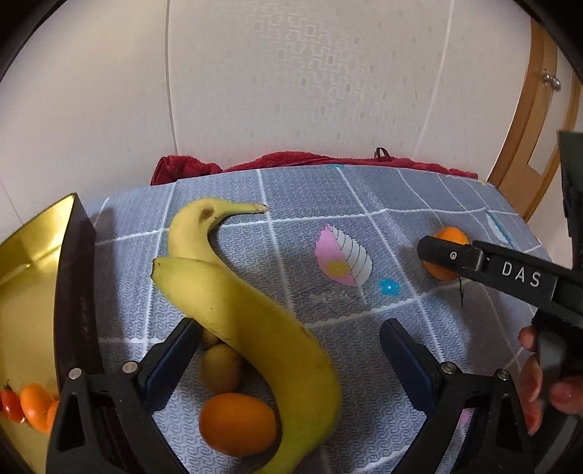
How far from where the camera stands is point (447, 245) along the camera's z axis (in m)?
0.125

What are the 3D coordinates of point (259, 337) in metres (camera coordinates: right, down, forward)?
(-0.014, 0.039, 0.100)

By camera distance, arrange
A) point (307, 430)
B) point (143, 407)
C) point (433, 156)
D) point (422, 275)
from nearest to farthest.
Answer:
point (143, 407)
point (307, 430)
point (422, 275)
point (433, 156)

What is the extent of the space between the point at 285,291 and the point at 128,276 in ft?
0.430

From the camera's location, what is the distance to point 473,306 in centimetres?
15.5

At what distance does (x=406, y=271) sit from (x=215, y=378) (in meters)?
0.170

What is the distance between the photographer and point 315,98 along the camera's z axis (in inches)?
9.33

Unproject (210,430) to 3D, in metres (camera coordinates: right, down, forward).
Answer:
(-0.034, 0.076, 0.070)

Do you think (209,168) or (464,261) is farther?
(209,168)

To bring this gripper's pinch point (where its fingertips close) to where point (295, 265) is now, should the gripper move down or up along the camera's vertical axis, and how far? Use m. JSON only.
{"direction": "up", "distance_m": 0.026}

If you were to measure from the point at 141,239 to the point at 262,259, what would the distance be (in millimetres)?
119

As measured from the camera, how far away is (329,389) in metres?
0.092

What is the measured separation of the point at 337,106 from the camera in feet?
0.819

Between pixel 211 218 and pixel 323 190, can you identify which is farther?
pixel 323 190

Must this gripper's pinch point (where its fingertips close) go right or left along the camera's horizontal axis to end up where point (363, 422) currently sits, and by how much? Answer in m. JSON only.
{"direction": "right", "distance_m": 0.044}

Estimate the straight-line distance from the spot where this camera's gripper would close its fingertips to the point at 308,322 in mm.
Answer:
24

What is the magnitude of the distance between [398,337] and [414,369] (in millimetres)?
19

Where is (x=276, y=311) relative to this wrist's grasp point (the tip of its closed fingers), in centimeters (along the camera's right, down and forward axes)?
(-0.6, -0.7, -2.3)

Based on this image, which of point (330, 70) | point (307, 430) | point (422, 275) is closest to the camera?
point (307, 430)

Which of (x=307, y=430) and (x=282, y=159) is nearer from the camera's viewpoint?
(x=307, y=430)

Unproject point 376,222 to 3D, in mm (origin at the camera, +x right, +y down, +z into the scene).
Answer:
(92, -34, 218)

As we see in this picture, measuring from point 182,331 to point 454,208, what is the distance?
0.356 meters

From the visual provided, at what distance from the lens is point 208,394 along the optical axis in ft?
0.347

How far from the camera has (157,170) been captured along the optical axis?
0.245 m

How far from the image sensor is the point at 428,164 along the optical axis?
0.337 m

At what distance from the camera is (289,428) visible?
8.2 centimetres

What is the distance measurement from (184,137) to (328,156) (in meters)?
0.199
